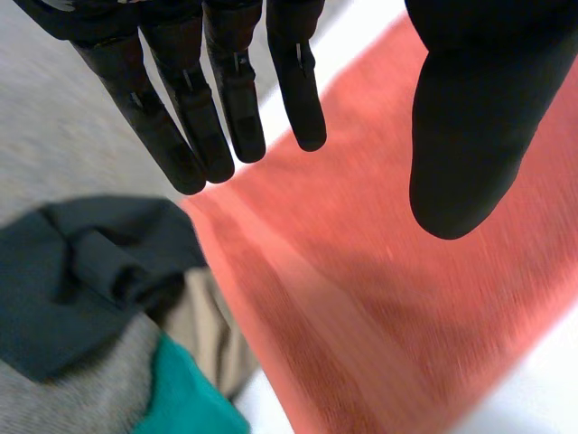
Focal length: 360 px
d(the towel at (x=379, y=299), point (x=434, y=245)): 5 cm
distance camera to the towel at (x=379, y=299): 22 cm
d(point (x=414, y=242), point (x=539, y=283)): 7 cm
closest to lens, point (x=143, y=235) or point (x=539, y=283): point (x=539, y=283)
